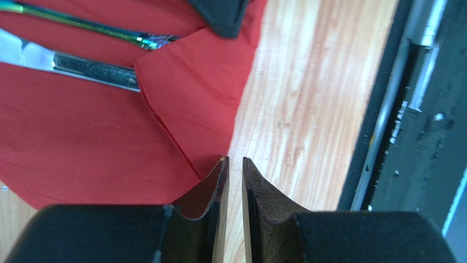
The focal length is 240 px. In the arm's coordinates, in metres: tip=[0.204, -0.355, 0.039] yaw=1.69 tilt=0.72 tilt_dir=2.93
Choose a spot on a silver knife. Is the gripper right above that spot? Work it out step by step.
Silver knife: pixel (23, 53)
Spot straight below the gripper: (226, 152)
Error right in the image: about -0.113 m
Error up in the image: about 0.064 m
Image right, in the arm's axes = (cos(yaw), sin(yaw)) = (cos(1.69), sin(1.69)) = (-0.119, 0.993)
Image up, in the arm's axes = (-sin(yaw), cos(yaw)) = (-0.993, -0.119)
Move = error right * image right + error up * image up = -0.113 * (-0.119, 0.993) + 0.064 * (-0.993, -0.119) = (-0.050, -0.120) m
New position = tip + move = (0.204, -0.355) + (-0.050, -0.120) = (0.154, -0.475) m
Distance to move = sqrt((-0.050)^2 + (-0.120)^2) = 0.130 m
Lined up (within 0.02 m)? 0.130 >= 0.02, so no
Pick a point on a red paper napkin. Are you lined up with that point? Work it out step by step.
Red paper napkin: pixel (104, 145)
Spot straight below the gripper: (226, 152)
Error right in the image: about -0.079 m
Error up in the image: about 0.011 m
Image right, in the arm's axes = (cos(yaw), sin(yaw)) = (cos(1.69), sin(1.69)) = (-0.119, 0.993)
Image up, in the arm's axes = (-sin(yaw), cos(yaw)) = (-0.993, -0.119)
Move = error right * image right + error up * image up = -0.079 * (-0.119, 0.993) + 0.011 * (-0.993, -0.119) = (-0.002, -0.080) m
New position = tip + move = (0.204, -0.355) + (-0.002, -0.080) = (0.202, -0.435) m
Distance to move = sqrt((-0.002)^2 + (-0.080)^2) = 0.080 m
Lined up (within 0.02 m)? 0.080 >= 0.02, so no
